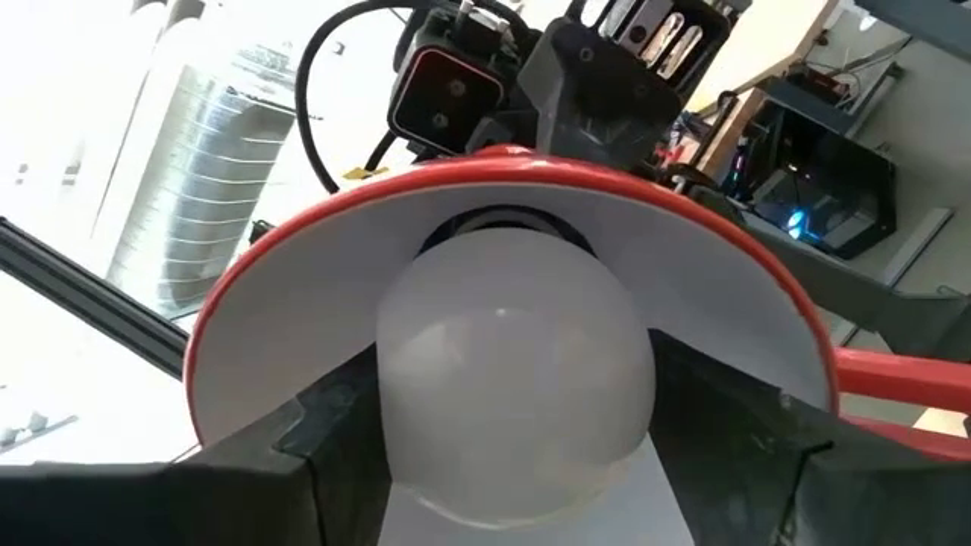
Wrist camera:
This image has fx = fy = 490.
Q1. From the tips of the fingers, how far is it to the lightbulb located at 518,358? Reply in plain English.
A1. From the end effector fingertips to the lightbulb located at 518,358 it is 0.03 metres.

